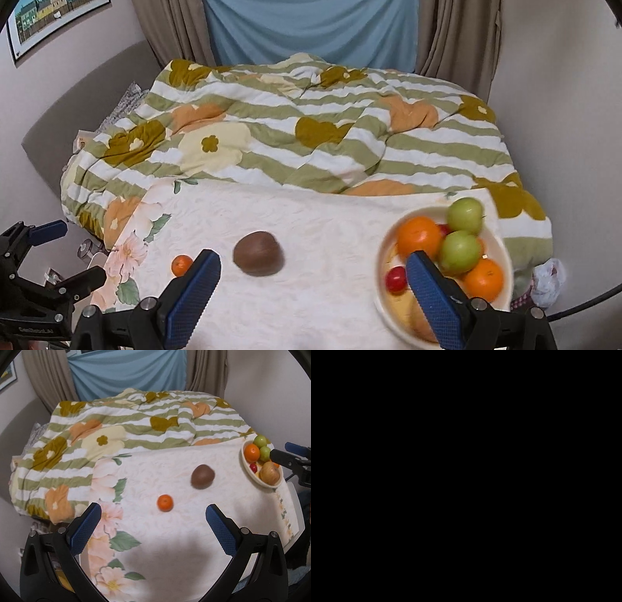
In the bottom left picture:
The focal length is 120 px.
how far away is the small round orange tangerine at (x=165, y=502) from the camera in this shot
25.3 centimeters

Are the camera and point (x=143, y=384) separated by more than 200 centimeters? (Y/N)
N

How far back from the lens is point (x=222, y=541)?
7.4 centimeters

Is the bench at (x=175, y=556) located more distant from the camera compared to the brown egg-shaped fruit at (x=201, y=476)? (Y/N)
N

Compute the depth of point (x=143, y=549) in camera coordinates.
22.7 centimeters

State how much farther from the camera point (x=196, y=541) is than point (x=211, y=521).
13.3 centimeters

